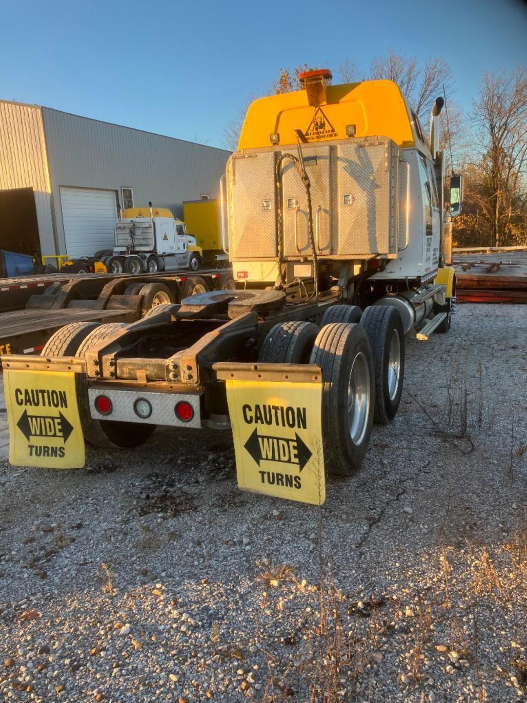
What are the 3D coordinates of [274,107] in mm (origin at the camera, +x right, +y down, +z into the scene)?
(145, -3310, 7421)

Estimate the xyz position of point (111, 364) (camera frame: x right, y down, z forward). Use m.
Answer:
(-1.06, 0.09, 3.82)

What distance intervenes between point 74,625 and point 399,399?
3871 millimetres

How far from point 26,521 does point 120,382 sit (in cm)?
108

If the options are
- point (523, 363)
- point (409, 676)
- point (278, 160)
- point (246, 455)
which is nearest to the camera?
point (409, 676)

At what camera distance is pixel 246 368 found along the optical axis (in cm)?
346

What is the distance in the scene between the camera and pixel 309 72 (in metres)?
6.77

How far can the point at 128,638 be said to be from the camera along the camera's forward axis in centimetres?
248

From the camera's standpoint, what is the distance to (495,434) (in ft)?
16.1

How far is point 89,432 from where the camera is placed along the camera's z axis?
427 centimetres

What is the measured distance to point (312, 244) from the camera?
5.97 m

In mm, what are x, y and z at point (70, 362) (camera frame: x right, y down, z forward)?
(-1384, 81, 3912)

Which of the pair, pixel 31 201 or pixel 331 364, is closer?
pixel 331 364

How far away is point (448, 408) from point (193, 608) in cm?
382

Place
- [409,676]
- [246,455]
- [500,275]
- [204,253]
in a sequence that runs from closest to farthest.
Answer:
[409,676]
[246,455]
[500,275]
[204,253]

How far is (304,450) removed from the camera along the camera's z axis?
3.35 metres

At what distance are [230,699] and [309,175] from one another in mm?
5461

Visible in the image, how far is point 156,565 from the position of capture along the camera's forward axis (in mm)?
3035

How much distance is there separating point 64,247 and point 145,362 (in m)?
23.1

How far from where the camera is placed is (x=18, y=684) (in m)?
2.23

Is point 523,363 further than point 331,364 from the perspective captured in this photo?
Yes

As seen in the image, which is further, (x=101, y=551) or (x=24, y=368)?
(x=24, y=368)

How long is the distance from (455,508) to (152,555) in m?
1.94
